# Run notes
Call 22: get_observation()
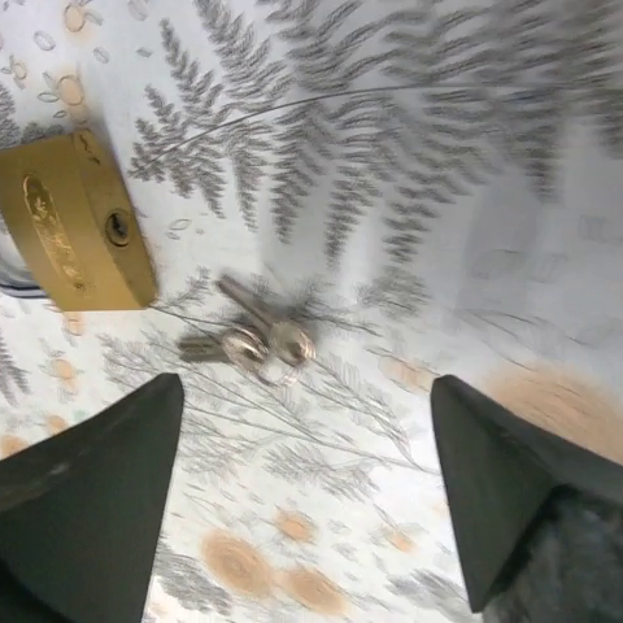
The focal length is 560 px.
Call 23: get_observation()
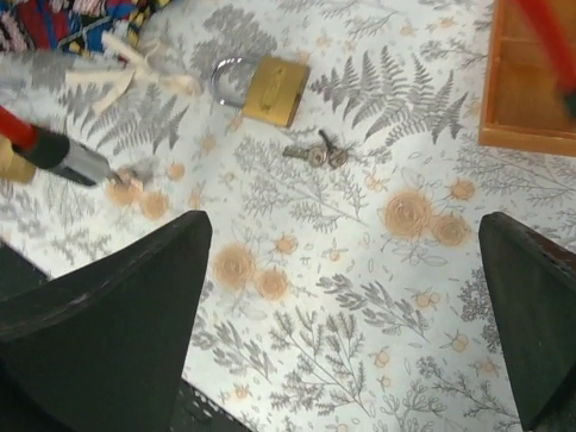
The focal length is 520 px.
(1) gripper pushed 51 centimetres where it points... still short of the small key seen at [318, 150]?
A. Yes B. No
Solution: B.
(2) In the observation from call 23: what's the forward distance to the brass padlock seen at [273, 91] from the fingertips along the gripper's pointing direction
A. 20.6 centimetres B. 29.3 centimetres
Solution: B.
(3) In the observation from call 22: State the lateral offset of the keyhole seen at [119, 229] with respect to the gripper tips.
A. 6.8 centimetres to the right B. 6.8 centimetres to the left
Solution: B.
